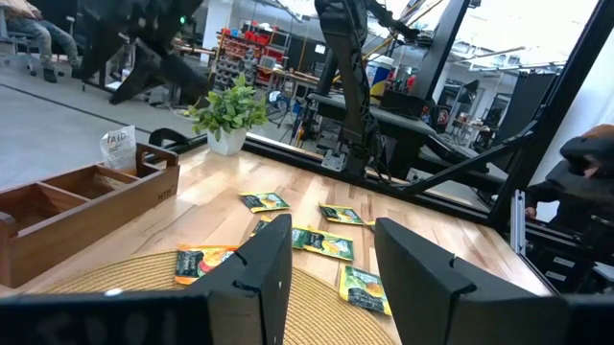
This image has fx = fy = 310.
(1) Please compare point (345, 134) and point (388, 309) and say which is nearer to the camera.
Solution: Going with point (388, 309).
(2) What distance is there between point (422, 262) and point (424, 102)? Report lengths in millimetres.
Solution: Looks like 1196 mm.
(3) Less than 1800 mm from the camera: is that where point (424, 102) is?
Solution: Yes
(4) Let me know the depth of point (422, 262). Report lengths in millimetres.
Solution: Around 73 mm.
